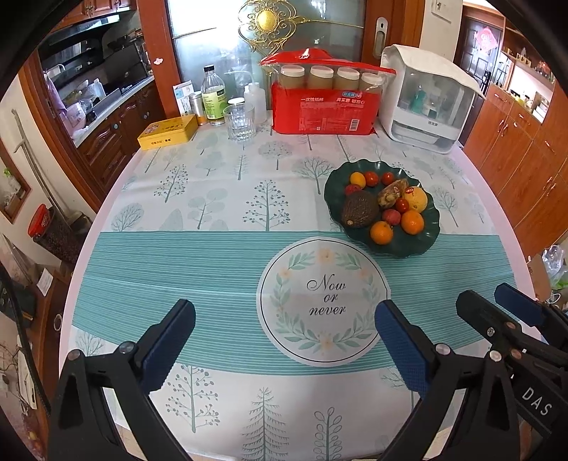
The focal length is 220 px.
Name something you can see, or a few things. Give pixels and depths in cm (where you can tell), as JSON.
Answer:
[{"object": "white appliance", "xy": [426, 110], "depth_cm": 42.3}, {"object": "yellow tin", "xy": [167, 131], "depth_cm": 51.1}, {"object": "dark avocado", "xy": [358, 214], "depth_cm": 32.8}, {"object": "dark green plate", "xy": [424, 244], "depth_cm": 32.2}, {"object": "glass", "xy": [240, 122]}]

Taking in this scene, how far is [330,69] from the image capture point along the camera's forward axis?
15.10 inches

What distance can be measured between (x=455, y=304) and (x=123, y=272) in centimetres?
60.7

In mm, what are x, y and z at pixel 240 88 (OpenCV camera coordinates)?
(-142, -508, 591)

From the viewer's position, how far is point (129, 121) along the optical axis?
1198 mm

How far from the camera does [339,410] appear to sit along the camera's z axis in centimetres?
21.7

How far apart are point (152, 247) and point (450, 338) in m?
0.552

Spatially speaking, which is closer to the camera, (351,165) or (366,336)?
(366,336)

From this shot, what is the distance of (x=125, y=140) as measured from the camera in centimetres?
120.4

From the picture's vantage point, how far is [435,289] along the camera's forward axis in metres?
0.301

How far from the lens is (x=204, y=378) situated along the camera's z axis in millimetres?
242

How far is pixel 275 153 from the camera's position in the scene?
49.0cm

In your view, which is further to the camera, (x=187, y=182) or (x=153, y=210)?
(x=187, y=182)

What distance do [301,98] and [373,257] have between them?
388mm

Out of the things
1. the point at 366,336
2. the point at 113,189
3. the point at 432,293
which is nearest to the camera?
the point at 366,336

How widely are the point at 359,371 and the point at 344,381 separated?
0.081ft

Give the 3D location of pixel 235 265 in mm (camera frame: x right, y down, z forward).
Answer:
(-75, 39, 337)

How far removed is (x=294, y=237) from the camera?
363 mm
